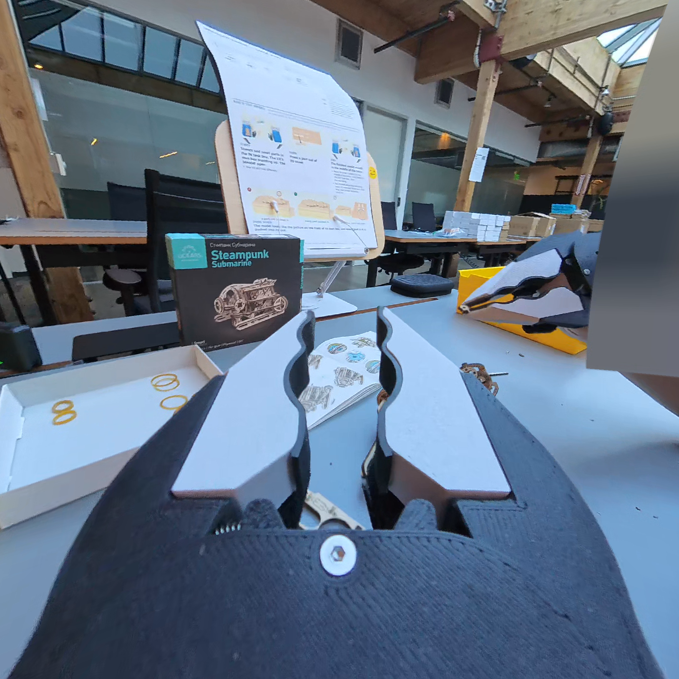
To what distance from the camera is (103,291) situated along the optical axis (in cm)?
295.4

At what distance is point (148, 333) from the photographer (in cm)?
53.5

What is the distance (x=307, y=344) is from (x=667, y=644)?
28.4cm

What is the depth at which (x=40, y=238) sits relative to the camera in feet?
4.188

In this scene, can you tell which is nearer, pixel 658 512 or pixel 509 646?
pixel 509 646

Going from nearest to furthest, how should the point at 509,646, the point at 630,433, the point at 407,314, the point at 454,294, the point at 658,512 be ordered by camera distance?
the point at 509,646 < the point at 658,512 < the point at 630,433 < the point at 407,314 < the point at 454,294

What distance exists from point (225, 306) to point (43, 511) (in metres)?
0.302

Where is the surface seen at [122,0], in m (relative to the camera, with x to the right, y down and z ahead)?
(-1.920, -3.000, 2.816)

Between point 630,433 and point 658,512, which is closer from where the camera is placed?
point 658,512

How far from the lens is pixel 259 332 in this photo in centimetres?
52.8

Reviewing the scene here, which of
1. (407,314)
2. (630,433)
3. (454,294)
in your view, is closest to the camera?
(630,433)

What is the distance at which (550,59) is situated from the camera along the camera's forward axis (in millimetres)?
4739

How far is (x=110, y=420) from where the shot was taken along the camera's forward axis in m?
0.331

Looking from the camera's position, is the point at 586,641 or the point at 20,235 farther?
the point at 20,235

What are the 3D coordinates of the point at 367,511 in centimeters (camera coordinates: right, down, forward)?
(2.3, 14.1, 25.1)

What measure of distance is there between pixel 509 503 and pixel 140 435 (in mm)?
348

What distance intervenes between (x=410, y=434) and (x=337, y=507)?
0.212 metres

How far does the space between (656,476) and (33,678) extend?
45.7 centimetres

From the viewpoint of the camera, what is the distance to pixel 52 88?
9.835ft

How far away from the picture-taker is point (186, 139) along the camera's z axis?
3637 mm

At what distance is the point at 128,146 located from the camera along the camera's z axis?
3.389m

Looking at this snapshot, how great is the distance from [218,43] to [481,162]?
5.038m

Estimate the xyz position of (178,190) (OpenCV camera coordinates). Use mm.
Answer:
(-572, -532, 1127)
